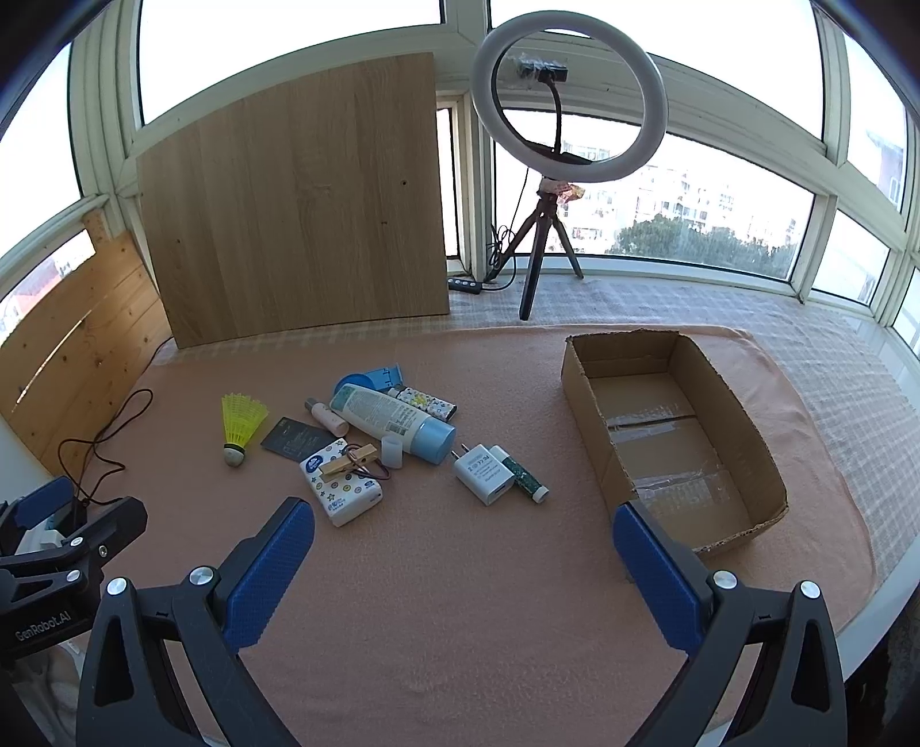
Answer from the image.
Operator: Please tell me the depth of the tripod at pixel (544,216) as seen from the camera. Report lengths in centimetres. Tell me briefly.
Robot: The camera is separated from the tripod at pixel (544,216) by 47.5 centimetres.
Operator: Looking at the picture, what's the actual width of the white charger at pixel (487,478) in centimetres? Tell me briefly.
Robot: The width of the white charger at pixel (487,478) is 5.0 centimetres.
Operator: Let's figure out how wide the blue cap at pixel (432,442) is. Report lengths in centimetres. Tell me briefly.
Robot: The true width of the blue cap at pixel (432,442) is 3.7 centimetres.
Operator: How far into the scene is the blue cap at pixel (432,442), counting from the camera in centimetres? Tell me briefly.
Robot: The blue cap at pixel (432,442) sits 33.9 centimetres from the camera.
